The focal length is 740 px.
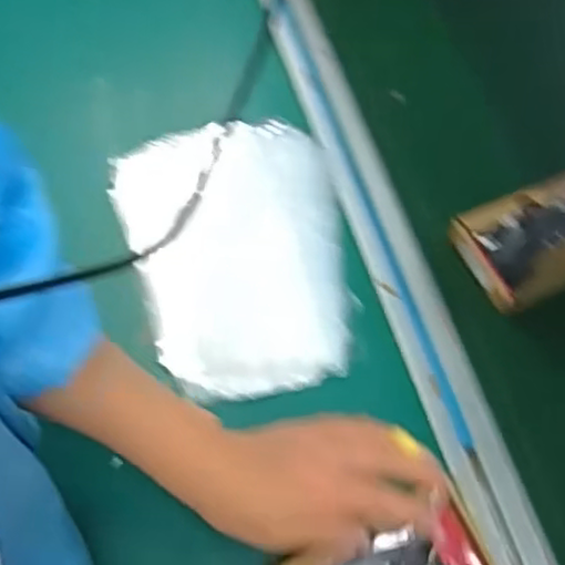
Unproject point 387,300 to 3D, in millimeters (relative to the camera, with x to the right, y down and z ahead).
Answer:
(83, 15, 580)

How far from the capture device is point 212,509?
16.56 inches

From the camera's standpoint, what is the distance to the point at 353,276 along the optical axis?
1.920ft

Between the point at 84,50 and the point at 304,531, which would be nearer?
the point at 304,531

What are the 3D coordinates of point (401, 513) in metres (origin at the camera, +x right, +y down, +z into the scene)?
(0.070, 0.135, 0.423)

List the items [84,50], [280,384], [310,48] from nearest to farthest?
1. [280,384]
2. [310,48]
3. [84,50]

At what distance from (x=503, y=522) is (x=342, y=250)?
9.39 inches

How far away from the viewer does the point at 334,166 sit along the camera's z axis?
2.026 ft

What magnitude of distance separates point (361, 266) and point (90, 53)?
391 mm

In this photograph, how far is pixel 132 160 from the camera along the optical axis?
632 millimetres

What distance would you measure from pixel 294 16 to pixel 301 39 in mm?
22

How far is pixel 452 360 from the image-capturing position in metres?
0.595

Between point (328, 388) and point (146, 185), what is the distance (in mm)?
232

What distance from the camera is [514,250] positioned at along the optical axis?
0.587 m

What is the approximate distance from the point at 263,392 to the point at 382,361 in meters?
0.094

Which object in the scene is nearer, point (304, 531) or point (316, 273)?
point (304, 531)

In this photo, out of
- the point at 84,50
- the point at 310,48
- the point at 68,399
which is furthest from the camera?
the point at 84,50

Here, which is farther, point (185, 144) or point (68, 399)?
point (185, 144)

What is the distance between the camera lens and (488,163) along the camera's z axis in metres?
1.056

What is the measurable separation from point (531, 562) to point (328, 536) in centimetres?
19.2

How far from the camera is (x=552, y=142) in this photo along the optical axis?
39.66 inches

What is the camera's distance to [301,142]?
0.639 metres

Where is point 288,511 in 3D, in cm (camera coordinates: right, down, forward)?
(0.4, 13.0, 41.3)
